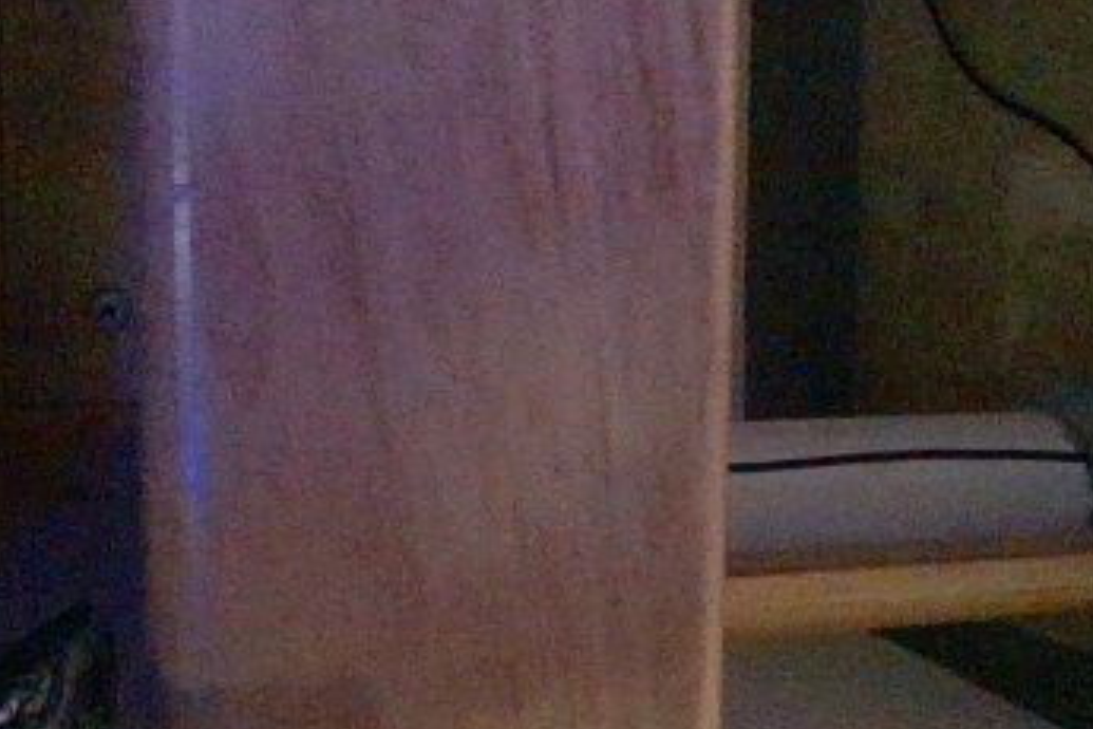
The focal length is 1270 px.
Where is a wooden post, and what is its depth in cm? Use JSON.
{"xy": [426, 343], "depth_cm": 8.7}
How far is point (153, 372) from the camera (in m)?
0.09
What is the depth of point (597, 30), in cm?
8.7
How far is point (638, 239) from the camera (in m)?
0.09
